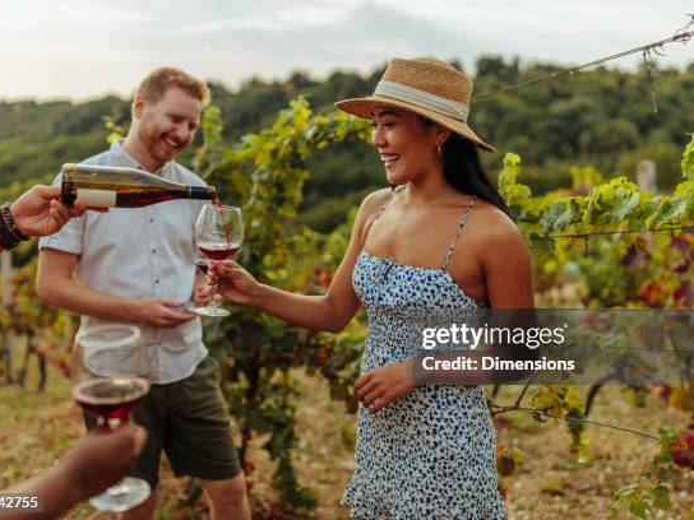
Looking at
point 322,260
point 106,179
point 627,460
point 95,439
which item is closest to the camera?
point 95,439

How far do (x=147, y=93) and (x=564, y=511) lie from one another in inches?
129

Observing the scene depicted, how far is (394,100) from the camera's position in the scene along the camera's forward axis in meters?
2.26

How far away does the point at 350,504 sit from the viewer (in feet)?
8.00

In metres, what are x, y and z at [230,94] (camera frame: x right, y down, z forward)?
(-4.08, -5.77, 26.31)

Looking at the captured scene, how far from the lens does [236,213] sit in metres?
2.57

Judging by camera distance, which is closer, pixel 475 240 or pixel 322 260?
pixel 475 240

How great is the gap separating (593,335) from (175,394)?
5.34 feet

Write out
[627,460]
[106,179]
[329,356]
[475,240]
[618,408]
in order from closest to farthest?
1. [475,240]
2. [106,179]
3. [329,356]
4. [627,460]
5. [618,408]

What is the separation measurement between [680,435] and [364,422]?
1143 mm

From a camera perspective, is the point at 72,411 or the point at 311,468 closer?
the point at 311,468

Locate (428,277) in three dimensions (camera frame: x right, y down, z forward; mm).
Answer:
(236, 50, 2199)

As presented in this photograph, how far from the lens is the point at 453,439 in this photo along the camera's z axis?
221cm

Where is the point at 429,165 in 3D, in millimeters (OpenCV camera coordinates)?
(255, -295, 2344)

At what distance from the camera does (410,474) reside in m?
2.24

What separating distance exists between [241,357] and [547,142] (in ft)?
64.6

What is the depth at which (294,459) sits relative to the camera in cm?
521

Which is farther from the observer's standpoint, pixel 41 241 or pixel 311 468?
pixel 311 468

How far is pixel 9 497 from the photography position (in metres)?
1.38

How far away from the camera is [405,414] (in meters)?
2.26

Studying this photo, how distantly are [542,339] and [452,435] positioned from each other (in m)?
0.57

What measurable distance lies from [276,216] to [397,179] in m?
1.97

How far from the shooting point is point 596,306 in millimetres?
6683
